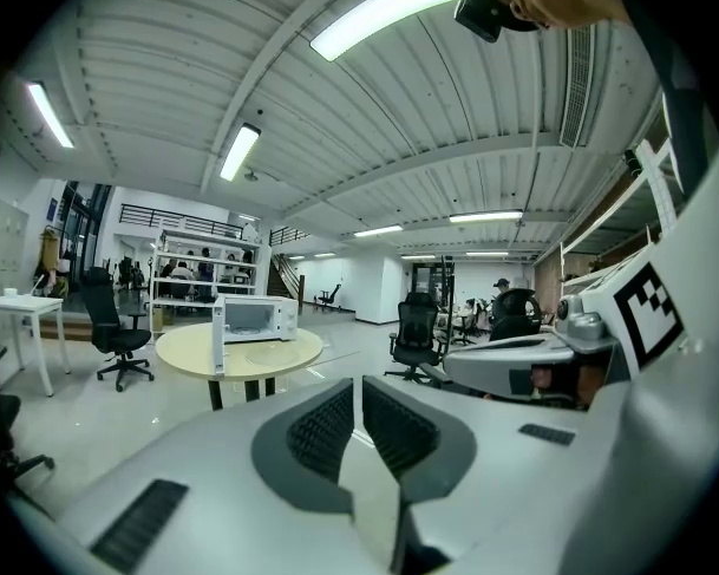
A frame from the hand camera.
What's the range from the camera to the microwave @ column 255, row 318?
3.6 feet
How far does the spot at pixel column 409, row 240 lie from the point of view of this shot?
17.5 feet
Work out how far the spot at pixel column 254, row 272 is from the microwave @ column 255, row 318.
9.4 feet
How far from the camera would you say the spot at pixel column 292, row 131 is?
5.3 feet
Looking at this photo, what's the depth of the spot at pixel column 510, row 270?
14.2 feet
